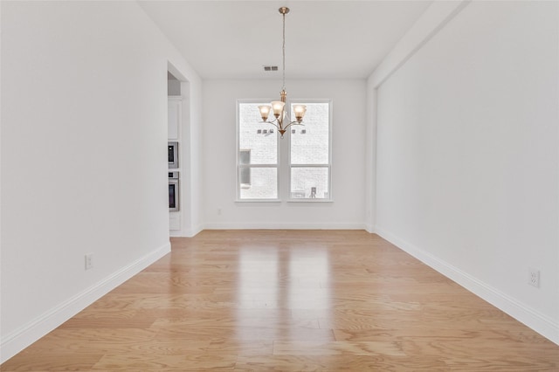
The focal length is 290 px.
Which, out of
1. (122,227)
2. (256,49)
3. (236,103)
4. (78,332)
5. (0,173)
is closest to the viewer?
(0,173)

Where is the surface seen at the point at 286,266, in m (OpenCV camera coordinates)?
(0.07, 0.90, 3.28)

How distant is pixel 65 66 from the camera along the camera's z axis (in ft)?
6.76

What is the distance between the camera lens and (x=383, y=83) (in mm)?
4828

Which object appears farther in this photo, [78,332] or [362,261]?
[362,261]

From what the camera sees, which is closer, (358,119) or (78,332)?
(78,332)

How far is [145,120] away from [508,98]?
337 cm

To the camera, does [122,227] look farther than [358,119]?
No

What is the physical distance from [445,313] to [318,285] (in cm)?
103

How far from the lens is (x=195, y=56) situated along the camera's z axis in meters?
4.48

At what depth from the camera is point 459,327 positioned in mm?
1940

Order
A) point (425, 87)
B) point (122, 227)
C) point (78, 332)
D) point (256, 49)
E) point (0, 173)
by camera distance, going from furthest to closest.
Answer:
point (256, 49) → point (425, 87) → point (122, 227) → point (78, 332) → point (0, 173)

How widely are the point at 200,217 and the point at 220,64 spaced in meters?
2.70

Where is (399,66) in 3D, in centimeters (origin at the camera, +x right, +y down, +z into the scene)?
(169, -167, 412)

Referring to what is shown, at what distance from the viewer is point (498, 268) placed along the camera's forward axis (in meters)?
2.26

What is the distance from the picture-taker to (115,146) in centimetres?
269

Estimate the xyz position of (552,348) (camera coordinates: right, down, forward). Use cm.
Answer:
(159, 95, 171)

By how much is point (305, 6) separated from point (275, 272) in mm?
2855

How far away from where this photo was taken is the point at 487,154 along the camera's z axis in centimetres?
238

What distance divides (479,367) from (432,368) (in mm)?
250

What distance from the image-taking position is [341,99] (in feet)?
18.3

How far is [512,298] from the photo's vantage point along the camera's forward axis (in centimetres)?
212

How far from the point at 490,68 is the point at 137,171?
337cm
